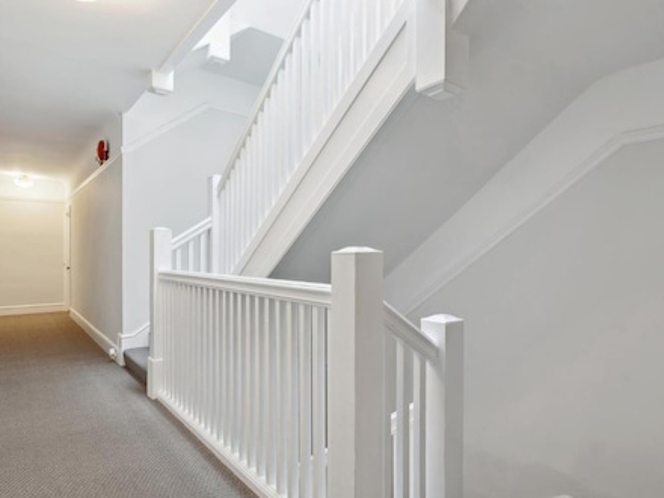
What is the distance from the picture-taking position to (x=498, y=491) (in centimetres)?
245

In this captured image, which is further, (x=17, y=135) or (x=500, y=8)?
(x=17, y=135)

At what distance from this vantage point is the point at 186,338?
253 centimetres

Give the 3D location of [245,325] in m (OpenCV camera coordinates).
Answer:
(-0.37, 0.33, 1.88)

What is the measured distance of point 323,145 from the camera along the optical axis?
85.4 inches

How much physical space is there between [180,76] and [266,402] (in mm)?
3440

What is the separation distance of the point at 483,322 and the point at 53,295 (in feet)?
23.9

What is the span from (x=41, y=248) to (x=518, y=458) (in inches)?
299

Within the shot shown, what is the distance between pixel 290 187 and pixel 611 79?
168 centimetres

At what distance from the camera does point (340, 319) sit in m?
1.24

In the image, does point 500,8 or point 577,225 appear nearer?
point 500,8

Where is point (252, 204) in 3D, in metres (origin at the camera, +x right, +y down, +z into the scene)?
(-0.49, -0.28, 2.78)

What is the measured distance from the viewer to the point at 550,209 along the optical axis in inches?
86.8

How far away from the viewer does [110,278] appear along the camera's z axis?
172 inches

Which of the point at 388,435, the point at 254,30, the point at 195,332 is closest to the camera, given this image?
the point at 388,435

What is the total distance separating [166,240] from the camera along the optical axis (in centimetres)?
294

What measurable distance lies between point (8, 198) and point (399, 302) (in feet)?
22.3

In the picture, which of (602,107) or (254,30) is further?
(254,30)

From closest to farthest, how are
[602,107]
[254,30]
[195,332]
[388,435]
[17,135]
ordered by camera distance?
[388,435]
[602,107]
[195,332]
[254,30]
[17,135]

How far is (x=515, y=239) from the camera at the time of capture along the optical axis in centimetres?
237

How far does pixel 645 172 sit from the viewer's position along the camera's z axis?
1.84 metres

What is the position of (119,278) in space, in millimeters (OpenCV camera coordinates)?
(-1882, 266, 4017)

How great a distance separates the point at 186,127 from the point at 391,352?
2969 millimetres
